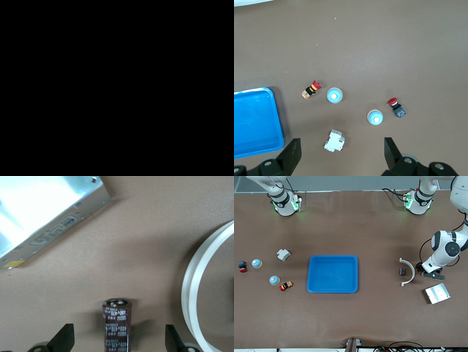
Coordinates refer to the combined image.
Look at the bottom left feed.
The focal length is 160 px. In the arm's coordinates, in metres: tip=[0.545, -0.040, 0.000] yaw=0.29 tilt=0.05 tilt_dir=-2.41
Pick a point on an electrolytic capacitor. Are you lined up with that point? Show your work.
Electrolytic capacitor: at (116, 332)
Where the gripper would land: (119, 333)
Error right in the image: about 0.000 m
Error up in the image: about 0.009 m
Image right, in the arm's axes = (cos(yaw), sin(yaw)) = (cos(0.29), sin(0.29)) = (0.958, 0.286)
Image up, in the arm's axes = (-sin(yaw), cos(yaw)) = (-0.286, 0.958)
Move = error right * image right + error up * image up = 0.000 * (0.958, 0.286) + 0.009 * (-0.286, 0.958) = (-0.003, 0.009) m
New position = tip + move = (0.545, -0.040) + (-0.003, 0.009) = (0.542, -0.031) m
Distance to move = sqrt((-0.003)^2 + 0.009^2) = 0.009 m
Lined up (within 0.02 m)? 0.009 < 0.02, so yes
